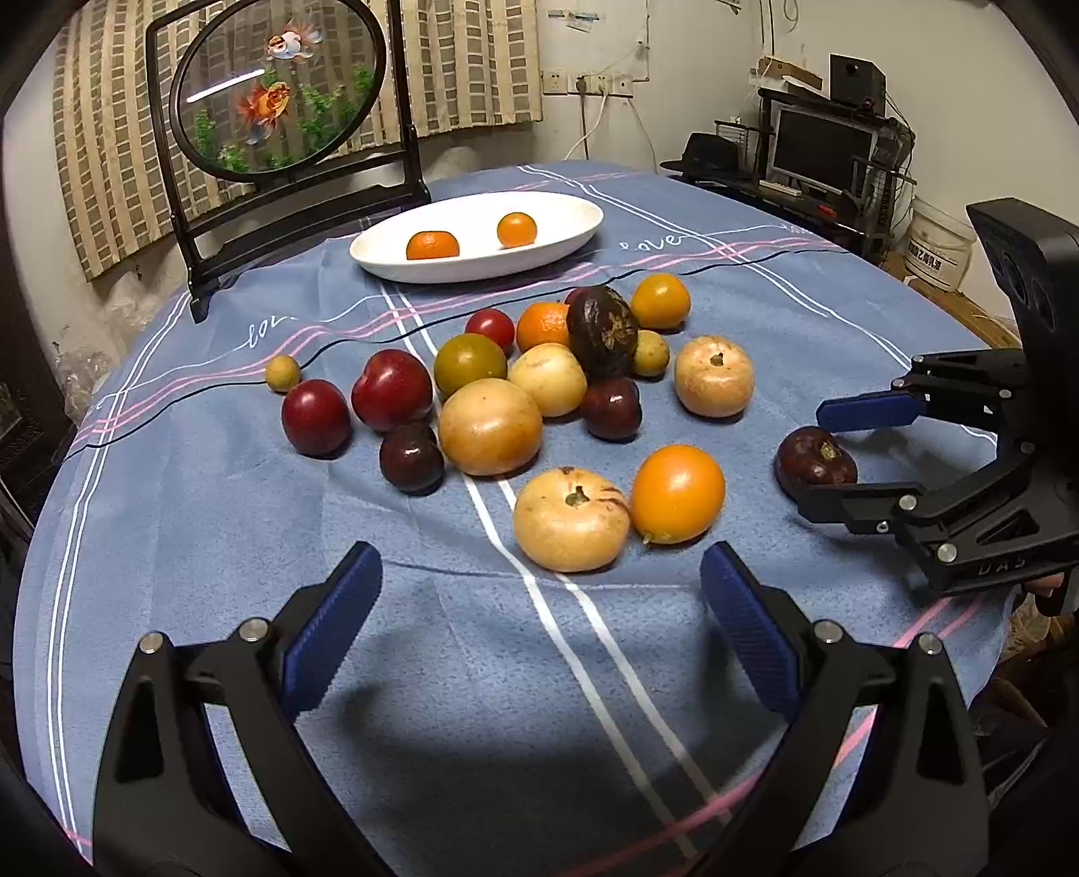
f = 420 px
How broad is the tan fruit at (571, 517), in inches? Something like 1.6 inches.
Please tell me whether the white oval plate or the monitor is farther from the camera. That would be the monitor.
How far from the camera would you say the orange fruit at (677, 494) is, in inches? That's 5.5 inches.
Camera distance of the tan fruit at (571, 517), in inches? It's roughly 5.3 inches from the lens.
